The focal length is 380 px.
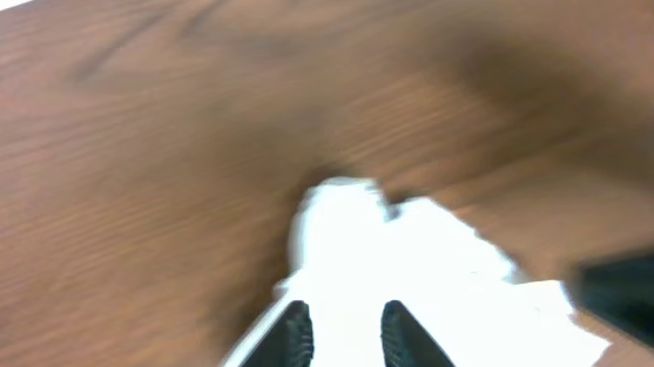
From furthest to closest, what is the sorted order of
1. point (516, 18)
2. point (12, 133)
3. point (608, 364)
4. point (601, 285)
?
point (516, 18)
point (12, 133)
point (608, 364)
point (601, 285)

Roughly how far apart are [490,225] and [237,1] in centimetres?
29.0

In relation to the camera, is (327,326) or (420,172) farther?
(420,172)

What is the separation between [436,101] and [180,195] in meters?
0.22

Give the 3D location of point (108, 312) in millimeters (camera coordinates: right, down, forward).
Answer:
(-152, 90, 273)

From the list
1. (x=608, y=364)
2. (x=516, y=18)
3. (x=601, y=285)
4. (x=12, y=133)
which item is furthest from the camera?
(x=516, y=18)

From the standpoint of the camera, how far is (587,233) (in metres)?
0.29

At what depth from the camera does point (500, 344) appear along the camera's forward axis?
266mm

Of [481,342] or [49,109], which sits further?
[49,109]

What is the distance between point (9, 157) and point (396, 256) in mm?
305

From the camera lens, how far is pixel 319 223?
290 millimetres

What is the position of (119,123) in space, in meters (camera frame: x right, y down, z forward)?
(-0.165, -0.048, 0.312)

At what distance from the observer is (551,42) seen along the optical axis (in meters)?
0.34

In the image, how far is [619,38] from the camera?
33.9cm

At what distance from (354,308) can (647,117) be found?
11.97 inches

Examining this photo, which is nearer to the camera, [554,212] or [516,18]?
[554,212]

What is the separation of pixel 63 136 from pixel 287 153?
6.91 inches

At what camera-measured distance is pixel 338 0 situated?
0.35m

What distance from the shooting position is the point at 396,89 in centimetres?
32.2

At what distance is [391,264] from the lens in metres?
0.28

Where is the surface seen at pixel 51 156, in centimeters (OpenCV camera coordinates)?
(-21.3, -2.1, 30.4)

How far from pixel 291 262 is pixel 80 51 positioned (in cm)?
25.3

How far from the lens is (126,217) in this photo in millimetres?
291
